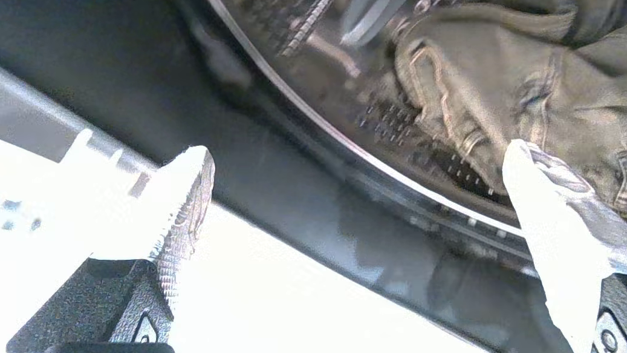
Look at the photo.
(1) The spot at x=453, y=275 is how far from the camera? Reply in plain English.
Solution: 30.8 cm or so.
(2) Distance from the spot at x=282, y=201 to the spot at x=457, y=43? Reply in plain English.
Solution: Close to 24.0 cm.
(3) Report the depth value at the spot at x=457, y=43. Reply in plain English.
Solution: Depth: 37.7 cm.
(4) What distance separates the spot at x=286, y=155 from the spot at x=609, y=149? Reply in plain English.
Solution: Best guess: 29.4 cm.
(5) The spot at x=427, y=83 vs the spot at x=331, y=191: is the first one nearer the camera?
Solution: No
